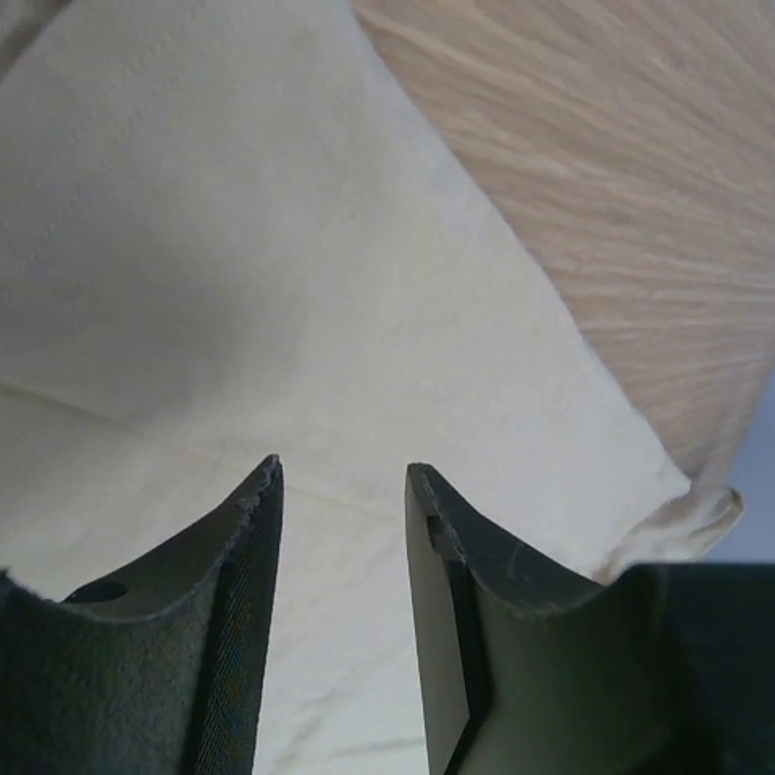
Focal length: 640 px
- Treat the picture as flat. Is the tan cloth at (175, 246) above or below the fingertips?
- above
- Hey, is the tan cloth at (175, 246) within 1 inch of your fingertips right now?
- nope
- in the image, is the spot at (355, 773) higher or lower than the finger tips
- lower
